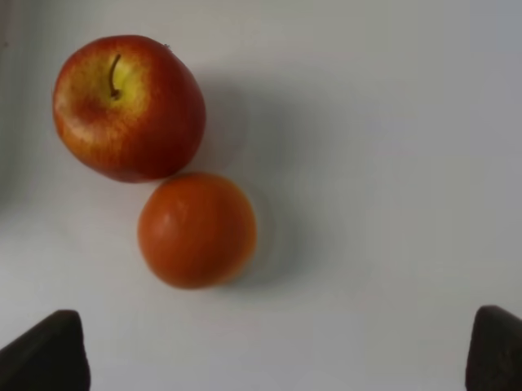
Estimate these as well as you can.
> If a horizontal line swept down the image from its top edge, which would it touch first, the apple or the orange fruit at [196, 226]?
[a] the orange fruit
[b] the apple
[b]
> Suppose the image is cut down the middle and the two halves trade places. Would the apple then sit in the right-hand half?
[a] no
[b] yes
[b]
